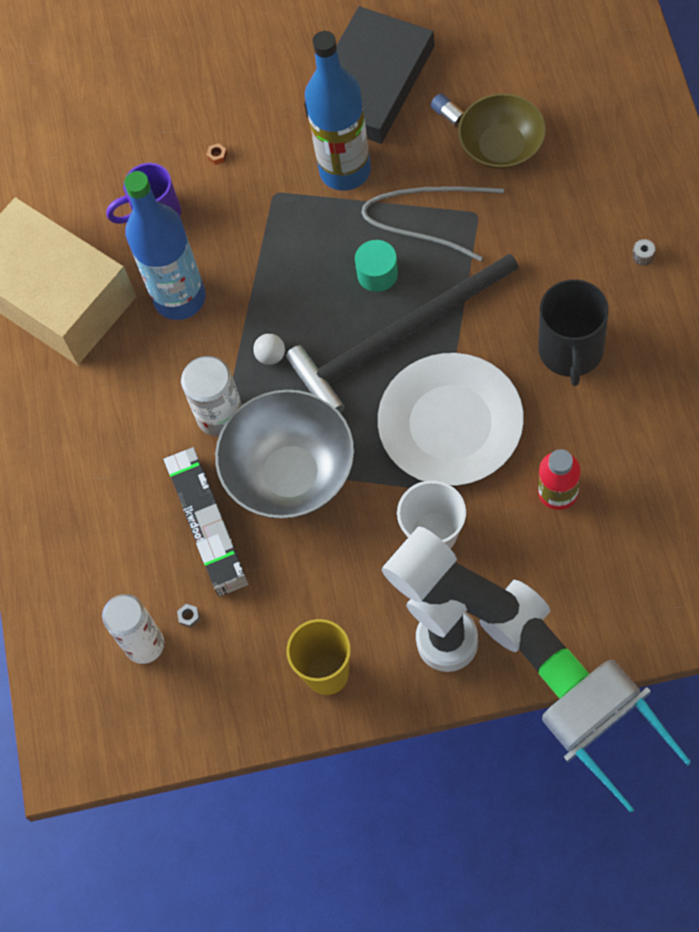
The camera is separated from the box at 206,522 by two hundred eighteen centimetres.
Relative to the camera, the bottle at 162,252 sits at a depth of two hundred eighteen centimetres.
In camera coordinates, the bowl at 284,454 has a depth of two hundred twenty-five centimetres.
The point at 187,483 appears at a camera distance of two hundred twenty-one centimetres.
